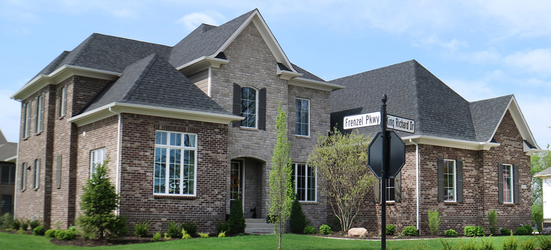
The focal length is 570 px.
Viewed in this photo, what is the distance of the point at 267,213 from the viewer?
23109 millimetres

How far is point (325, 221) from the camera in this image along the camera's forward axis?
25094mm

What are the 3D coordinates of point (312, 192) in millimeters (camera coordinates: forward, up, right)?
(24906, -2952, 1617)

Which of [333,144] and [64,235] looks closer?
[64,235]

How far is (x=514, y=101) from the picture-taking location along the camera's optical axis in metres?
26.0

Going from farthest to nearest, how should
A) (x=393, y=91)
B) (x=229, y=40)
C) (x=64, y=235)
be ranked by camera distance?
(x=393, y=91) > (x=229, y=40) > (x=64, y=235)

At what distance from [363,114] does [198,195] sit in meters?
10.6

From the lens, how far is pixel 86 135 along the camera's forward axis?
2138cm

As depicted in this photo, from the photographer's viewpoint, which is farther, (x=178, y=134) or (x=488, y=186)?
(x=488, y=186)

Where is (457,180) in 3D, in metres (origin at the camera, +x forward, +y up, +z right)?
(23.91, -2.31, 7.62)

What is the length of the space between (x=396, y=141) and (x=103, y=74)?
1593cm

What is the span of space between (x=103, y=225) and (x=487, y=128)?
54.7ft

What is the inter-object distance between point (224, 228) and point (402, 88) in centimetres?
1161

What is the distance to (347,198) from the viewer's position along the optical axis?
74.1ft

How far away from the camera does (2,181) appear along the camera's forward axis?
42875mm

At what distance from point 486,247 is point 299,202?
37.6 ft

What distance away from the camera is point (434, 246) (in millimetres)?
17844

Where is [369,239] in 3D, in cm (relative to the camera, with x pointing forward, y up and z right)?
(2012, -406, 333)

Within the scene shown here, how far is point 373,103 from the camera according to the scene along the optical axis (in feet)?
88.1

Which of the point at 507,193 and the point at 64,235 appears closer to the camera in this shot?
the point at 64,235

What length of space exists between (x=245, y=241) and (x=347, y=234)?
19.2ft

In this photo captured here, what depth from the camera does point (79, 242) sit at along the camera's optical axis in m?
17.1

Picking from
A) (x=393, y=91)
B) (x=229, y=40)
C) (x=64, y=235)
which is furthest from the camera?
(x=393, y=91)
